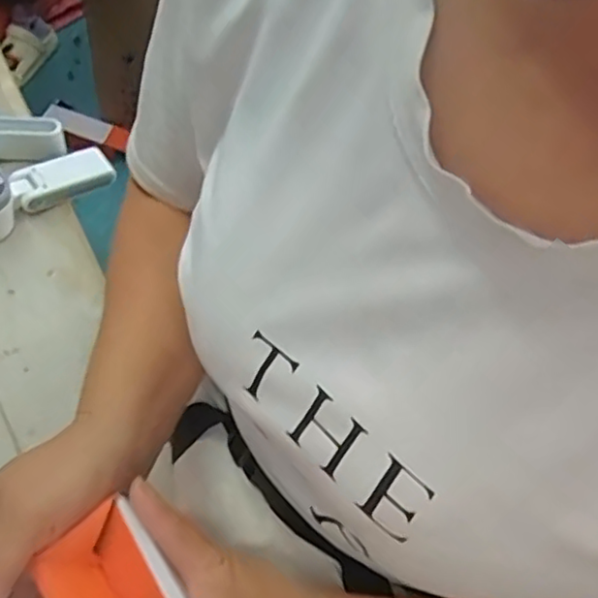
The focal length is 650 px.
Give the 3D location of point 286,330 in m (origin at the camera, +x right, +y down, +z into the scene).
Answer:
(-0.005, 0.012, 0.240)

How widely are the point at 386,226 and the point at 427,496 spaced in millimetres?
89

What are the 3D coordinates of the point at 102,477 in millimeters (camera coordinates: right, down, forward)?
(-92, 83, 288)

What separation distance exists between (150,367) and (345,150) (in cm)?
16.3

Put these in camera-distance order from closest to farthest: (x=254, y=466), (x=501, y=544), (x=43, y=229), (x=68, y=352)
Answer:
1. (x=501, y=544)
2. (x=254, y=466)
3. (x=68, y=352)
4. (x=43, y=229)

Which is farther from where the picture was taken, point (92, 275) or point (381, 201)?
point (92, 275)

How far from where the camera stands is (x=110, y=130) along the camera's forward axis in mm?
1660

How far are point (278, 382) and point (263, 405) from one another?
0.01 m

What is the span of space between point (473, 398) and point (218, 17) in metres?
0.17

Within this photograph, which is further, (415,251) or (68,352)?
(68,352)

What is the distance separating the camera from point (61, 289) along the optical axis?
24.04 inches

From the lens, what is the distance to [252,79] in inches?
9.93

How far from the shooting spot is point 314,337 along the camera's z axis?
9.24 inches

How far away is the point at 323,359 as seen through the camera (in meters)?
0.23

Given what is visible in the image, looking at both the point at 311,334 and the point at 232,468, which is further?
the point at 232,468

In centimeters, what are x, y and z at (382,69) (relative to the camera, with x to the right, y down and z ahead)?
(2.4, -6.9, 21.6)

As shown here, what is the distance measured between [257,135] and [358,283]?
7.1cm

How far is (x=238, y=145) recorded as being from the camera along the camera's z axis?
0.26 m

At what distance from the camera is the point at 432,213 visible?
8.26 inches

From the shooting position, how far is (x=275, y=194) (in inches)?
9.50

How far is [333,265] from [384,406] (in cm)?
5.1

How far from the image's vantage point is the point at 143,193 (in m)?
0.40

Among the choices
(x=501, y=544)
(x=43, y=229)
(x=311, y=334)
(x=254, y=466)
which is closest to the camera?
(x=501, y=544)
